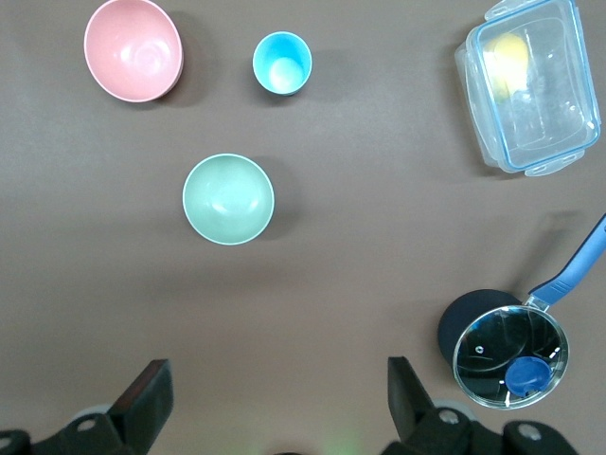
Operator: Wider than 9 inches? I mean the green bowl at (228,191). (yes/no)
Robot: No
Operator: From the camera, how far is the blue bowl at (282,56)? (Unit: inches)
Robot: 21.3 inches
